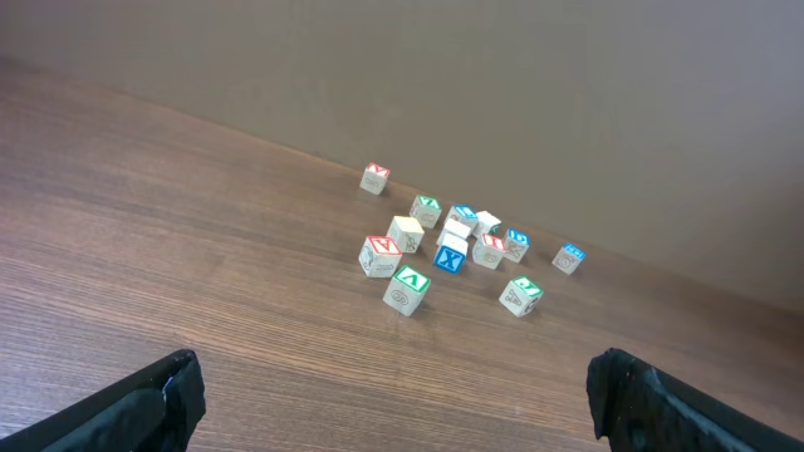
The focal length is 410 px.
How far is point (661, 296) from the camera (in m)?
0.625
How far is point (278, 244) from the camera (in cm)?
40.2
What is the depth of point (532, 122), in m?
0.588
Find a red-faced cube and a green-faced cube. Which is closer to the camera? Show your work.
Red-faced cube: at (490, 246), depth ≈ 50.0 cm
Green-faced cube: at (523, 293), depth ≈ 44.0 cm
Comparison: 44.0 < 50.0
Closer: green-faced cube
